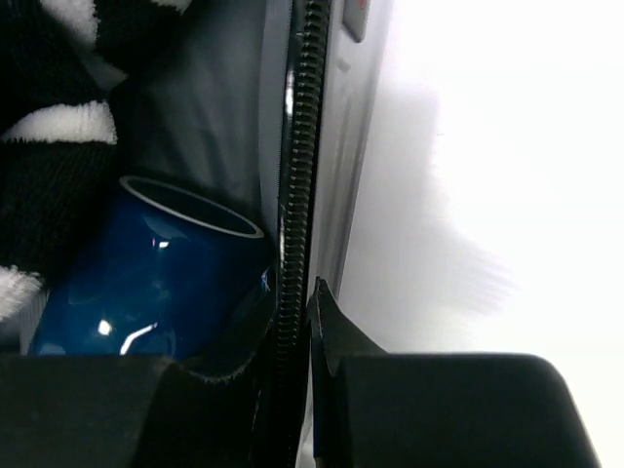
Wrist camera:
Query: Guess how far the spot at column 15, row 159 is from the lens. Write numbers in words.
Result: Five inches
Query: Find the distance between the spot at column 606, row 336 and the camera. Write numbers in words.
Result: Six inches
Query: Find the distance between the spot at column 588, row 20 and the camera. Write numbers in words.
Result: Six inches
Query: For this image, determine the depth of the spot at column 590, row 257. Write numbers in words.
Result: Six inches
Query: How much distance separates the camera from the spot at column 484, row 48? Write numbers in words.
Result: Six inches
